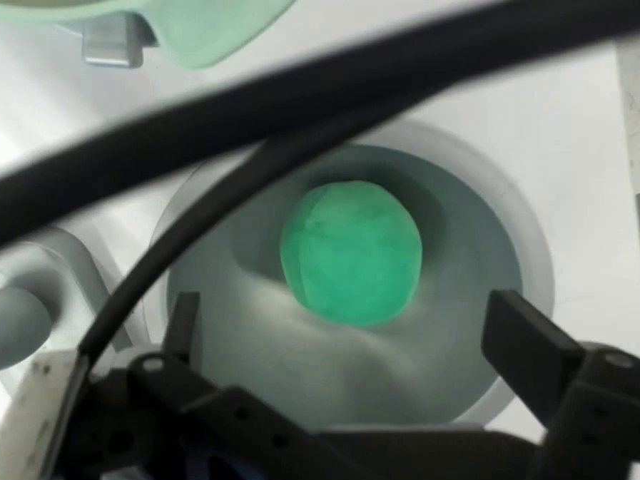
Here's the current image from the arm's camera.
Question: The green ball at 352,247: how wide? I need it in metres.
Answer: 0.058 metres.

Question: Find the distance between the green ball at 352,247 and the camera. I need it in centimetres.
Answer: 21.1 centimetres.

